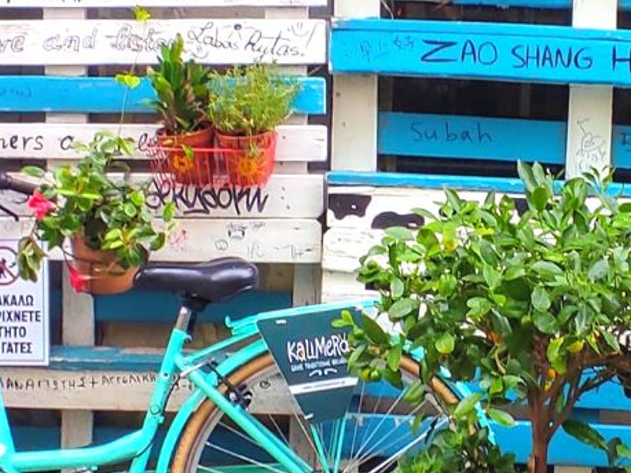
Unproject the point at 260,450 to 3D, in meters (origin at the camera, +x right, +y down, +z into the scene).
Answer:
(-0.18, 0.69, 3.95)

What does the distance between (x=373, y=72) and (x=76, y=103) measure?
891 millimetres

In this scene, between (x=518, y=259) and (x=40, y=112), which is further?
(x=40, y=112)

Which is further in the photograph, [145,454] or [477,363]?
[145,454]

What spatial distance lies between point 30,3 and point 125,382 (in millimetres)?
1177

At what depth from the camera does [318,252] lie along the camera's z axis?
3.70 m

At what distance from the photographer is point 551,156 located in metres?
3.76

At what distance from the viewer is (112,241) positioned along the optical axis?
3.20 meters

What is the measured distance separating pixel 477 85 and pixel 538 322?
1.61 metres

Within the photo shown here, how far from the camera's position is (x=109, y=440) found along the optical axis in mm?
3933

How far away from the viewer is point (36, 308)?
12.3ft

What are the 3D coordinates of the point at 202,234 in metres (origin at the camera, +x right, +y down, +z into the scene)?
(-0.34, -0.01, 3.69)

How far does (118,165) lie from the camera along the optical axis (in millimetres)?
3668

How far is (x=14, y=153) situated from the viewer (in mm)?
3678

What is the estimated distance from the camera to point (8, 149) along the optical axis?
3.68 m

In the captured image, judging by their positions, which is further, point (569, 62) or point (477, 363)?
point (569, 62)

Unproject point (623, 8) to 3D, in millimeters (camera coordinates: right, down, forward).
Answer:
(927, -685, 3748)

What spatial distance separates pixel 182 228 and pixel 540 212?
4.61 ft

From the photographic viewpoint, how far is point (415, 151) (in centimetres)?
380

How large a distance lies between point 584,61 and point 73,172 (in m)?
1.49

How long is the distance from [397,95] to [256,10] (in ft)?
1.70
